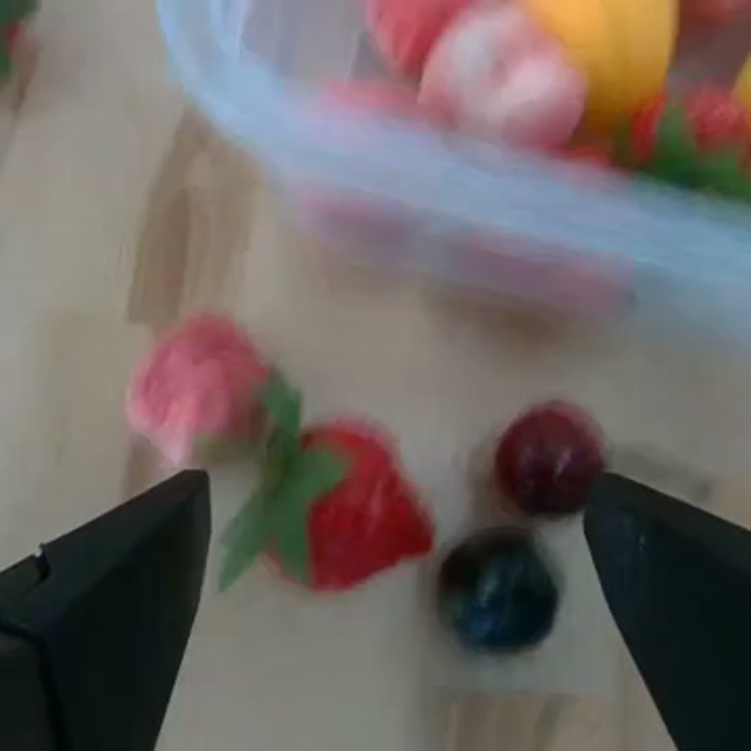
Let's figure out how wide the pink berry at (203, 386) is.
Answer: Roughly 28 mm
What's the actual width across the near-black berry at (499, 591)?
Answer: Roughly 22 mm
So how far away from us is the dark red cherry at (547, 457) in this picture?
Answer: Roughly 130 mm
